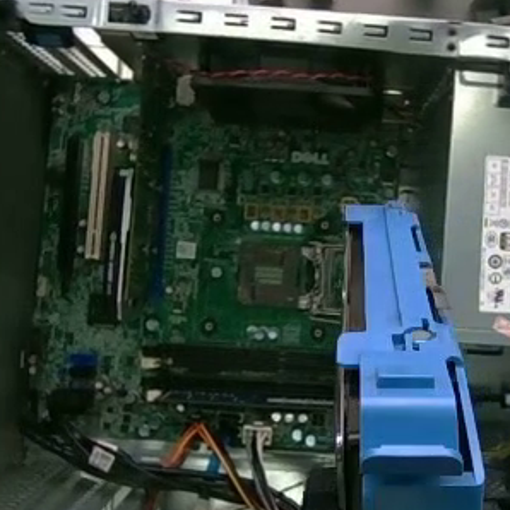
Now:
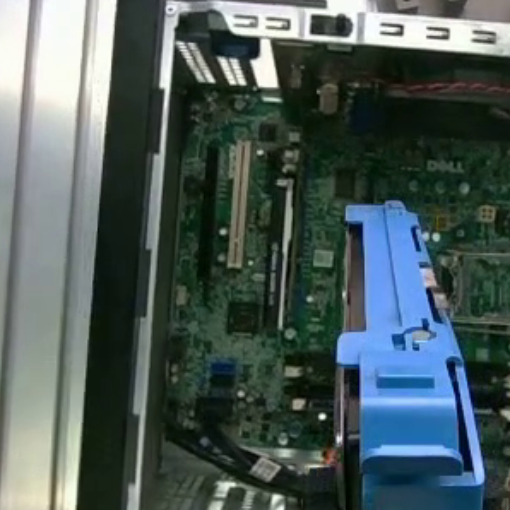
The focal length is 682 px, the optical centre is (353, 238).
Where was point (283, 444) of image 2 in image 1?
[144, 435]
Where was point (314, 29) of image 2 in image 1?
[112, 17]
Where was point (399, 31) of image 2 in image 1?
[197, 18]
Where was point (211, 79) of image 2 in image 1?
[67, 70]
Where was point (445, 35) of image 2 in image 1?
[244, 21]
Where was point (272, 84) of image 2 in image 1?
[128, 76]
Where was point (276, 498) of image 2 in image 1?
[121, 489]
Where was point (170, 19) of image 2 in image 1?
out of view
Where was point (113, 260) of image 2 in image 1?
out of view
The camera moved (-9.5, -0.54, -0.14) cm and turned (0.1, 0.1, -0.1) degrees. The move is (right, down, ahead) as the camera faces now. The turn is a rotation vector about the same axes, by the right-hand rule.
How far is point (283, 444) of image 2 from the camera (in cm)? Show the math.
Match in image 1: (144, 435)
Lens distortion: small
Corrected for the turn = (144, 435) rotated by (-0.1, -0.1, 0.1) degrees = (142, 436)
Parallax in x = 142 − 283 = -141 px
Pixels from centre = 142 − 353 = -211 px
Depth = (focal length × move right − pixels from centre × move ahead) / parallax = (682 × (-9.5) − (-211) × (-0.14)) / (-141) = (-6479 − 29.54) / (-141) = -6508.54 / (-141) = 46.2 cm
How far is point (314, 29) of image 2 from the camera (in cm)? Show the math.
Match in image 1: (112, 17)
Lens distortion: small
Corrected for the turn = (112, 17) rotated by (-0.1, -0.1, 0.1) degrees = (111, 18)
Parallax in x = 111 − 314 = -203 px
Pixels from centre = 111 − 353 = -242 px
Depth = (focal length × move right − pixels from centre × move ahead) / parallax = (682 × (-9.5) − (-242) × (-0.14)) / (-203) = (-6479 − 33.88) / (-203) = -6512.88 / (-203) = 32.1 cm
